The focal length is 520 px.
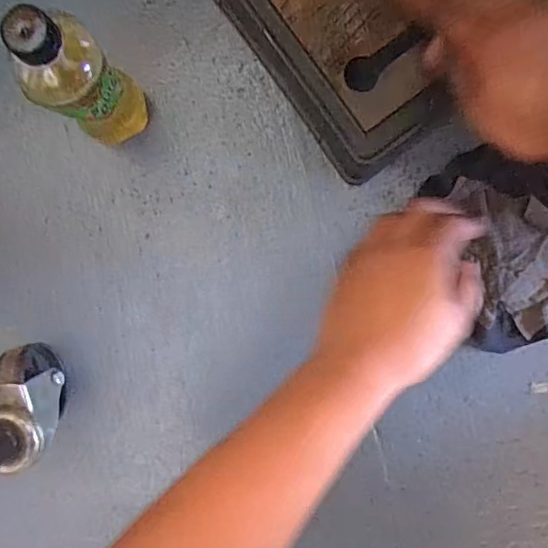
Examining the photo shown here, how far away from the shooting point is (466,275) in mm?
353

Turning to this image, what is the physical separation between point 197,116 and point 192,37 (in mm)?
67

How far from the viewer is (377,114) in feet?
1.310

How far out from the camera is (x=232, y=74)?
45.0cm

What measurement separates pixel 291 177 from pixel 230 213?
0.198ft

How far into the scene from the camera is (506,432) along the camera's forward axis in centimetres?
45.3

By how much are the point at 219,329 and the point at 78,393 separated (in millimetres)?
143

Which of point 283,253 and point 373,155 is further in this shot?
point 283,253

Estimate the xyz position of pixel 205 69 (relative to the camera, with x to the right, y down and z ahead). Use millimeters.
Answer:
(-59, -175, 449)

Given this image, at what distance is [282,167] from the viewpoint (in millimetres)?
451

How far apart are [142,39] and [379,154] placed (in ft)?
0.748

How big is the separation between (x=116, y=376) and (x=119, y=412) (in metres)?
0.032

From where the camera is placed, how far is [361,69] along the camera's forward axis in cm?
39.7

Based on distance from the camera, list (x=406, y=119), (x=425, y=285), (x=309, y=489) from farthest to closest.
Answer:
1. (x=406, y=119)
2. (x=425, y=285)
3. (x=309, y=489)

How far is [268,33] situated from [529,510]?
45.4cm

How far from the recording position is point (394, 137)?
40.3cm

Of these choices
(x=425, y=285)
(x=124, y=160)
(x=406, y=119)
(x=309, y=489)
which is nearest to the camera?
(x=309, y=489)

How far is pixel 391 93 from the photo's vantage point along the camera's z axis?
1.297 ft

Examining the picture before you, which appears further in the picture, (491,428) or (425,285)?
(491,428)

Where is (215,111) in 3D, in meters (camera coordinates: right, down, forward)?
(-0.051, -0.140, 0.451)

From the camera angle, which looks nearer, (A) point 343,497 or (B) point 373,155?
(B) point 373,155

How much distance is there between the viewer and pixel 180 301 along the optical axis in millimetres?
456

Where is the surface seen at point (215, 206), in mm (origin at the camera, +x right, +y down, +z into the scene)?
(-51, -59, 453)
